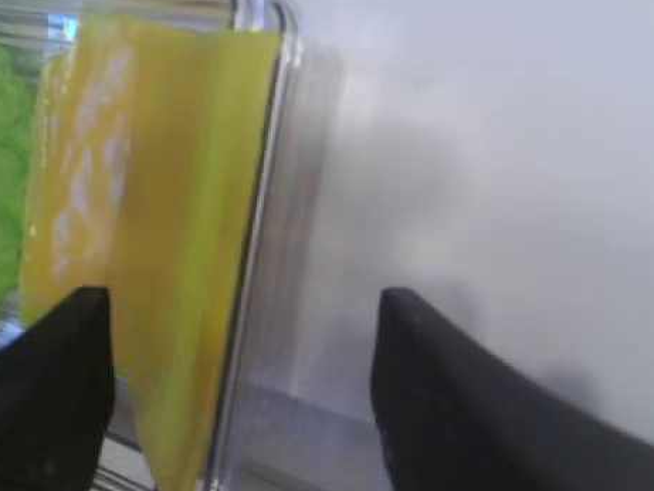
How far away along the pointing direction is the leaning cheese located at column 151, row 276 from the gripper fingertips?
Approximately 1.8 in.
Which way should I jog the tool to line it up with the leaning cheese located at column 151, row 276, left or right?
Hmm, left.
